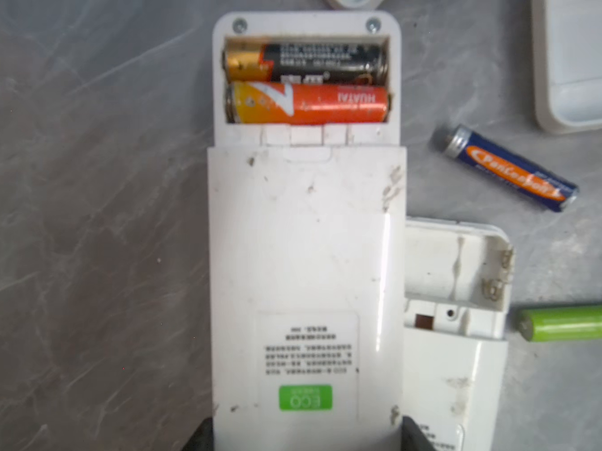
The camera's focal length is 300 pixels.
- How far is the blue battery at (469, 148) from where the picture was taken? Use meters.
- 0.100 m.
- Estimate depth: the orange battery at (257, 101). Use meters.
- 0.082 m.
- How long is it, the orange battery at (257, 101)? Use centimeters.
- 4.5 cm.
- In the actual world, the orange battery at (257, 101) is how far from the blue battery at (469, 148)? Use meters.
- 0.070 m.
